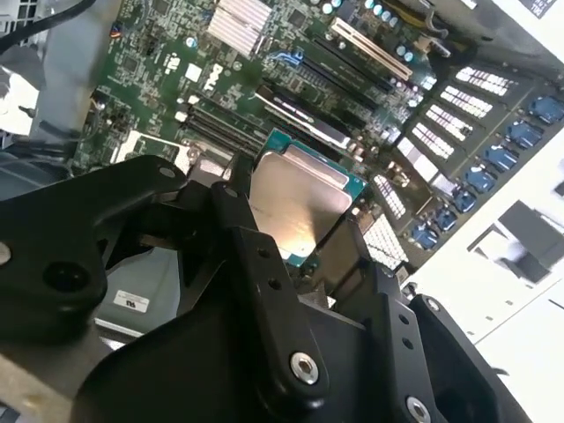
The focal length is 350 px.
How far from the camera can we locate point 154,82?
0.331 m

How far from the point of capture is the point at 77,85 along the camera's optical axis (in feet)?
1.125

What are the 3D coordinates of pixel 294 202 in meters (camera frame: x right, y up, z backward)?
(0.005, 0.004, -0.142)

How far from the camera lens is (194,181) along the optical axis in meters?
0.117

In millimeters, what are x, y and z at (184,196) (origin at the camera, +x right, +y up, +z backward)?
(-30, 5, -107)

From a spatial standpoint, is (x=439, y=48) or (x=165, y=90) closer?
(x=439, y=48)

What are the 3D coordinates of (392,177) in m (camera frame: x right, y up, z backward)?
(0.108, 0.033, -0.339)

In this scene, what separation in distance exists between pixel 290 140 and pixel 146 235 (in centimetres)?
6.3

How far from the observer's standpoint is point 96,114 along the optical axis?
1.128 feet

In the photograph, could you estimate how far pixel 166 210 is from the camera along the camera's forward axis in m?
0.099

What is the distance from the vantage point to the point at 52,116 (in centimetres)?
35.8

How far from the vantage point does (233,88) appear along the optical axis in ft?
1.098

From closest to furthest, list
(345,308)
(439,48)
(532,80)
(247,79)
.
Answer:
(345,308) < (532,80) < (439,48) < (247,79)

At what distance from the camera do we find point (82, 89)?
34.4 centimetres

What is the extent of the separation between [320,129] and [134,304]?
0.233m

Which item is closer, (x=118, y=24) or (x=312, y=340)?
(x=312, y=340)

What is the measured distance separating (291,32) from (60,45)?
216mm

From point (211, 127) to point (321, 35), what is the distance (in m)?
0.135

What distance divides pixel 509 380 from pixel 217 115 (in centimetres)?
71.1

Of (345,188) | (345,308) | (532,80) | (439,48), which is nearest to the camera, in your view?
(345,308)

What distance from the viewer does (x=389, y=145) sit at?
1.218 feet

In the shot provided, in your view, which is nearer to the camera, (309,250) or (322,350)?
(322,350)

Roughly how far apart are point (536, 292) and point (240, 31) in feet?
1.828
